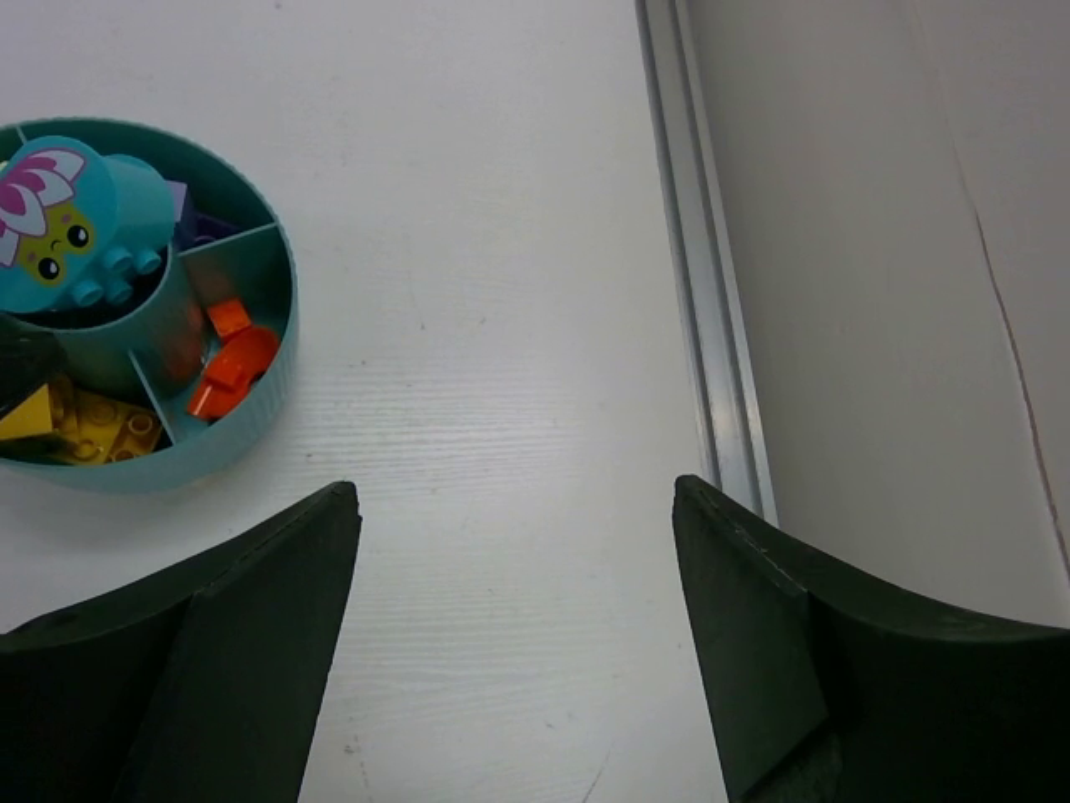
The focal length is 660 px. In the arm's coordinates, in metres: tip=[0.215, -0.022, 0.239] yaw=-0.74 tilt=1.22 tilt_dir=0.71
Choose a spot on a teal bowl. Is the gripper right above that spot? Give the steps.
Teal bowl: at (142, 355)
Where the gripper would land: (402, 571)
Gap right in the image ≈ -0.114 m
Gap up in the image ≈ 0.070 m
Image right, in the arm's axes = (cos(yaw), sin(yaw)) = (cos(-0.74), sin(-0.74)) = (0.738, -0.674)
Image up, in the arm's axes = (-sin(yaw), cos(yaw)) = (0.674, 0.738)
Move = gap right × image right + gap up × image up = -0.114 × (0.738, -0.674) + 0.070 × (0.674, 0.738) = (-0.037, 0.128) m
New position = tip + move = (0.215, -0.022) + (-0.037, 0.128) = (0.178, 0.106) m
Distance to move = √((-0.037)² + 0.128²) = 0.133 m
Lined up (within 0.02 m)? 0.133 ≥ 0.02, so no
